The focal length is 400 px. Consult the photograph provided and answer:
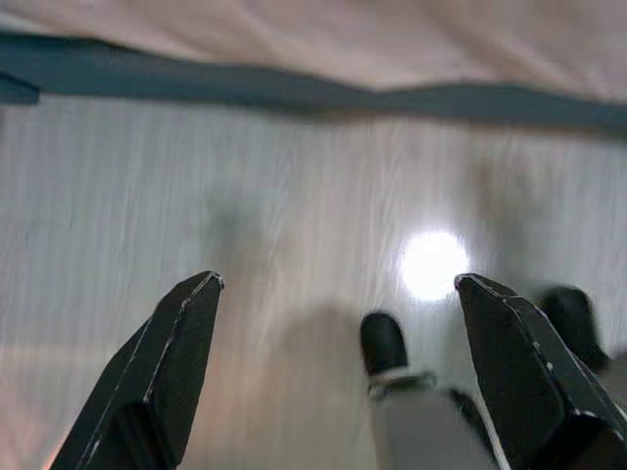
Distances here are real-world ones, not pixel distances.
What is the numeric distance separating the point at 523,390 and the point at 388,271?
0.55m

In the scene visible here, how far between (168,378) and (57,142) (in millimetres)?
804

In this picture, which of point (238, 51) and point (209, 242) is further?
point (209, 242)

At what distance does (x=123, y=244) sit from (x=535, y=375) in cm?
71.7

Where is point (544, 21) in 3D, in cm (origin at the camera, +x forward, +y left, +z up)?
(30.3, -17.5, 16.2)

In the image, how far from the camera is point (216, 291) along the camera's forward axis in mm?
104

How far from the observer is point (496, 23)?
315mm

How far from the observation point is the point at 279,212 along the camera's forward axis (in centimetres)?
64.2

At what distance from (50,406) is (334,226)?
0.59 metres

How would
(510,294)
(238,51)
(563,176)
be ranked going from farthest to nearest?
(563,176), (238,51), (510,294)

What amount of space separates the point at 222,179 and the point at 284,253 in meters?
0.16

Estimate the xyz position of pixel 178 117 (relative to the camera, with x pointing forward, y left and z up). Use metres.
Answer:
(0.670, 0.235, 0.193)

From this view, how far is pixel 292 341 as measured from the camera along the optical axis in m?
0.64

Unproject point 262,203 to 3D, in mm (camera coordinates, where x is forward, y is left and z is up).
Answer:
(646, 90, 45)

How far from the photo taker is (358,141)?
0.62 m

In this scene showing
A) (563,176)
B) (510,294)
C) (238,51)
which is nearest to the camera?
(510,294)

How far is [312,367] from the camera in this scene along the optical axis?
638mm

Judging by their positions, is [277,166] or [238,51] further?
[277,166]

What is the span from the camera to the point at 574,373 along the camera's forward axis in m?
0.07

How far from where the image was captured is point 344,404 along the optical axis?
62.3 centimetres

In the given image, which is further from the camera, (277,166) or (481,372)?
(277,166)

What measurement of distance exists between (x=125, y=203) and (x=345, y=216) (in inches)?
15.06

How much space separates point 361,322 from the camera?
63.0 cm
